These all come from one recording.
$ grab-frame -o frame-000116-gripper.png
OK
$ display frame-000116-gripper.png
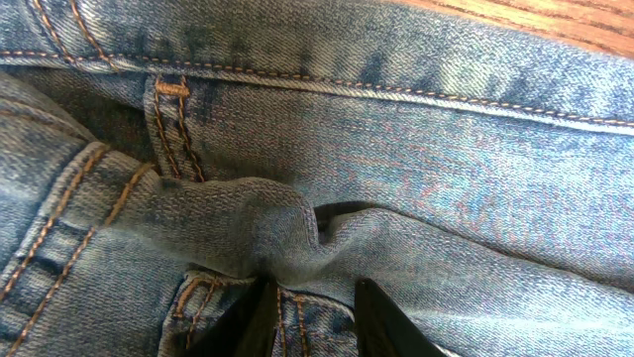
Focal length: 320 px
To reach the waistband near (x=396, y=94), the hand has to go right.
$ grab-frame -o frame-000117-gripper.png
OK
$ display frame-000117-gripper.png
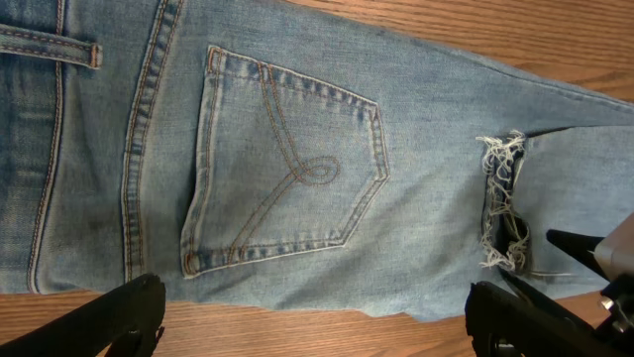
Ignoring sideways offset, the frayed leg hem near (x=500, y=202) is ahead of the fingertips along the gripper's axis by 18.4 centimeters.
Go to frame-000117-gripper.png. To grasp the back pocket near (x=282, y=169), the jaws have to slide left.
